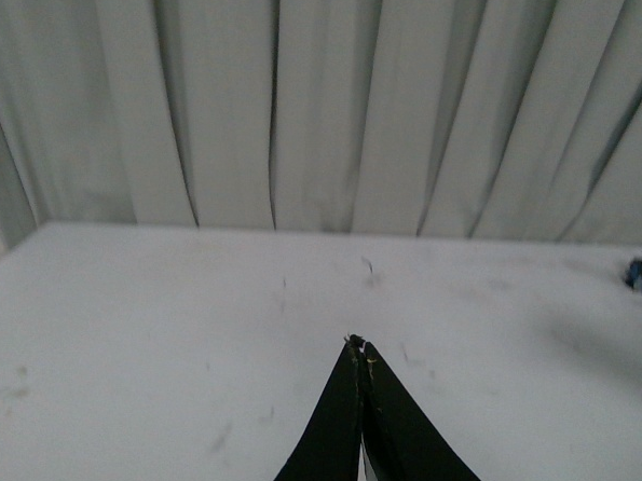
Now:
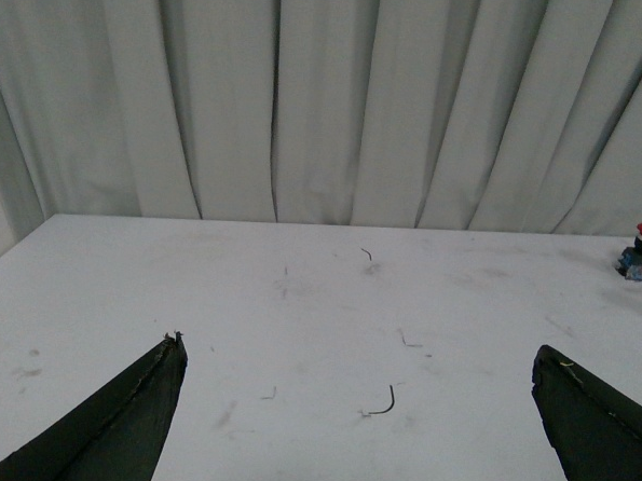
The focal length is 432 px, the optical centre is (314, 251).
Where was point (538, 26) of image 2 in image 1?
[545, 32]
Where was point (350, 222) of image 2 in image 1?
[350, 231]
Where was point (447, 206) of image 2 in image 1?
[449, 215]
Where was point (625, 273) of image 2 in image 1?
[632, 285]
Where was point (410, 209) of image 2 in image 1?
[412, 218]
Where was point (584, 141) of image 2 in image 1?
[590, 150]
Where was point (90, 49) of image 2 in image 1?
[82, 53]
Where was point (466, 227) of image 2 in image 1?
[469, 236]
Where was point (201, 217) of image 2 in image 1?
[197, 225]
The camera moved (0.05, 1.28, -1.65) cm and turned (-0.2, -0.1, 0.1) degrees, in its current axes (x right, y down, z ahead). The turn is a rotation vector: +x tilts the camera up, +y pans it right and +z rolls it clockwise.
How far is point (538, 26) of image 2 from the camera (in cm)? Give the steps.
Match in image 1: (545, 32)
Lens distortion: small
With the camera's turn undone = (545, 32) rotated by (0.2, 0.1, -0.1) degrees = (546, 29)
Parallax in x = 546 − 538 = 8 px, too small to triangulate
Estimated depth ≈ 52.8 cm
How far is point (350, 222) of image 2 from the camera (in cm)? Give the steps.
Match in image 1: (350, 231)
Lens distortion: small
With the camera's turn undone = (350, 231) rotated by (0.2, 0.1, -0.1) degrees = (351, 229)
Parallax in y = 229 − 222 = 7 px, too small to triangulate
Estimated depth ≈ 69.8 cm
